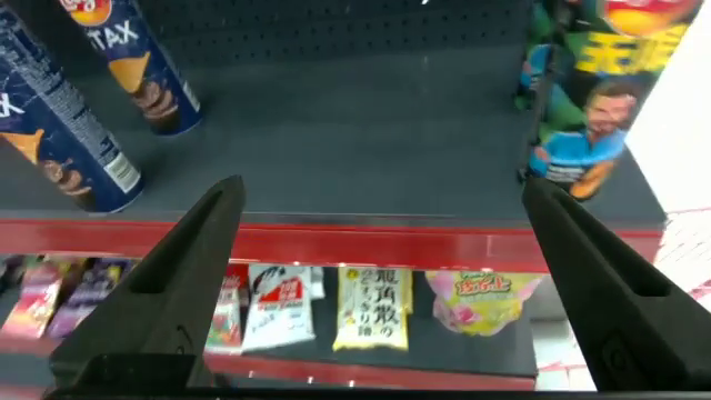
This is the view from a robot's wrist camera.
Find which of the black-and-green can located at 583,122 and the blue cans located at 61,133 lies farther from the camera. Use a full sentence. Answer: When the black-and-green can located at 583,122 and the blue cans located at 61,133 are compared by camera distance, the farther is the blue cans.
Quick one: the point at 516,261 nearer the lens than the point at 157,112? Reply YES or NO. Answer: YES
Is the point at 51,270 or is the point at 620,71 the farther one from the camera? Use a full sentence. Answer: Between the point at 620,71 and the point at 51,270, the one that lies farther from the camera is the point at 51,270.
Say which is more distant from the camera: the point at 131,347 or the point at 469,158. Use a full sentence. Answer: Ranking the point at 131,347 and the point at 469,158 by depth, the farther comes out as the point at 469,158.
How distant is the blue cans located at 61,133 from the point at 469,158? A rough figure will do. Use a full sentence. Answer: The direct distance between the point at 469,158 and the blue cans located at 61,133 works out to 34 centimetres.
